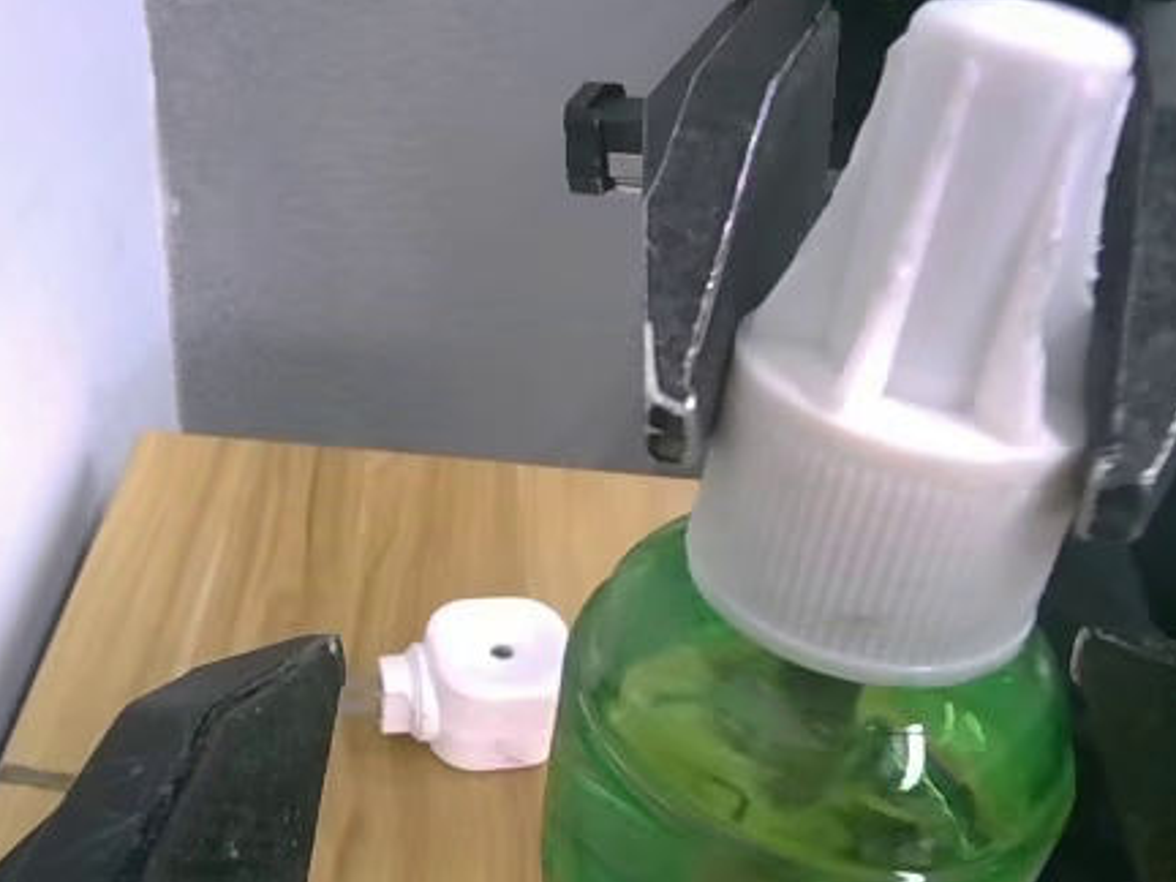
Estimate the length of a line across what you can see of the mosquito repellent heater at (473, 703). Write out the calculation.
True size ≈ 6.7 cm
Edges: (473, 600), (473, 771)
Size in the image = 771 − 600 = 171 px
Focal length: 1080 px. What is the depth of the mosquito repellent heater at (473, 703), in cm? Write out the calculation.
Depth = focal length × true size ÷ size in the image = 1080 × 6.7 ÷ 171 = 42.3 cm
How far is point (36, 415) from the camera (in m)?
0.453
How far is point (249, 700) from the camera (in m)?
0.080
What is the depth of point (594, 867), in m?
0.103
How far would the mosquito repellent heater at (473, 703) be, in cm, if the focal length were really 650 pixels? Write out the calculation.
Depth = focal length × true size ÷ size in the image = 650 × 6.7 ÷ 171 = 25.5 cm
